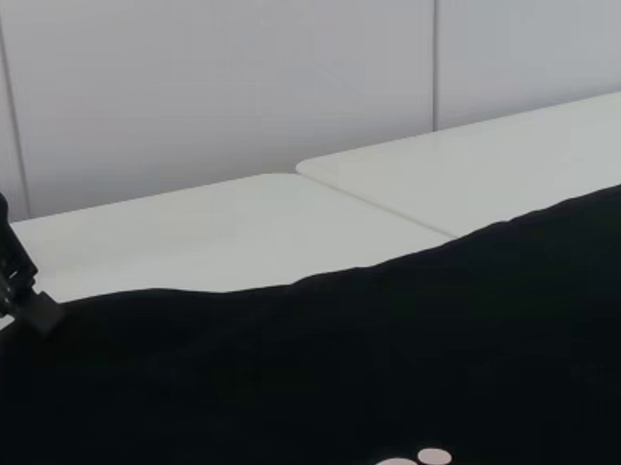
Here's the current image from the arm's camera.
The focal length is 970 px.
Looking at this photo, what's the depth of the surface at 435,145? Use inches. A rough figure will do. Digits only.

35

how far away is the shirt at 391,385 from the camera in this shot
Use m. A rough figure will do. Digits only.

0.47

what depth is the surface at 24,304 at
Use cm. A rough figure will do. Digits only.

53

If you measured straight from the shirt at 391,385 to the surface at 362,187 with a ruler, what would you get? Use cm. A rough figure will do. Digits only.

33

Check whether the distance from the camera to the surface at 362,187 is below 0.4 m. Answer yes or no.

No.

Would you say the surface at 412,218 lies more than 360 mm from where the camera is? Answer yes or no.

Yes.

